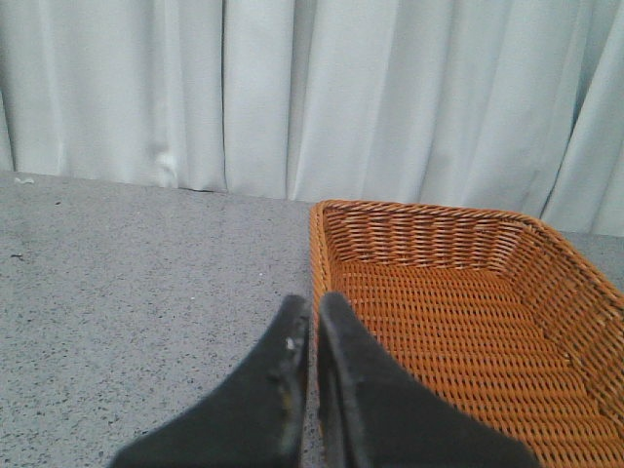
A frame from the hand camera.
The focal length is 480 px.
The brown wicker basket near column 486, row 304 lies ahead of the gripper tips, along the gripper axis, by 28 centimeters.
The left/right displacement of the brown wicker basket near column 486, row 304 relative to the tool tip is 16 centimeters to the right.
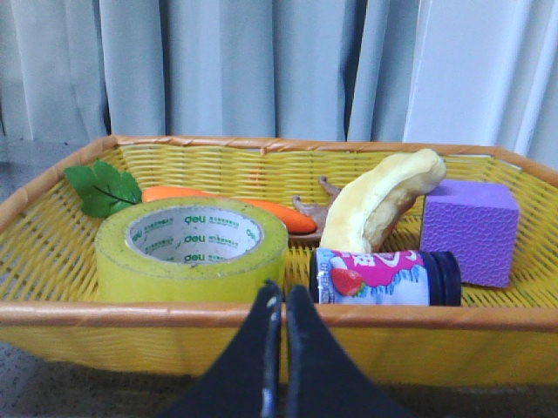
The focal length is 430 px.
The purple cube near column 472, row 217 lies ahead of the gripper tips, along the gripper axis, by 17 centimeters.
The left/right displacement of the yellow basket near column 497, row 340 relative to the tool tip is 9 centimeters to the right.
